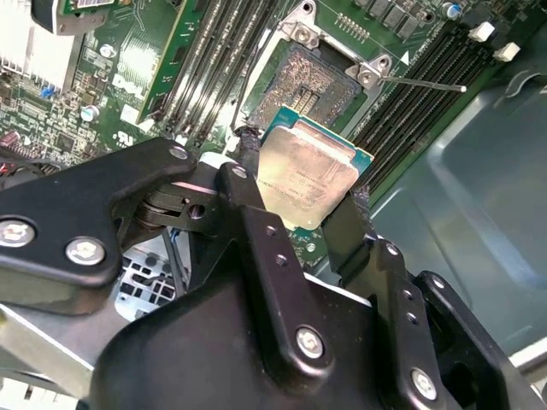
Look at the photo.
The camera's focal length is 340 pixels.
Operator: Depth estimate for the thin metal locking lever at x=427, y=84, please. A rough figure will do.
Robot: approx. 16 centimetres
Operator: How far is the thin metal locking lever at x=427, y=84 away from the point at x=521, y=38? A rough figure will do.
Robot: approx. 9 centimetres
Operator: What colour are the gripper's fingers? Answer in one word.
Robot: Black
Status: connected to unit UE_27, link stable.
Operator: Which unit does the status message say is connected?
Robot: Unit UE_27
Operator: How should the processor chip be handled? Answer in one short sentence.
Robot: Hold it gently by its edges and avoid touching the contacts underneath.
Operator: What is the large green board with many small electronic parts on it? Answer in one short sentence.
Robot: It is a computer motherboard.
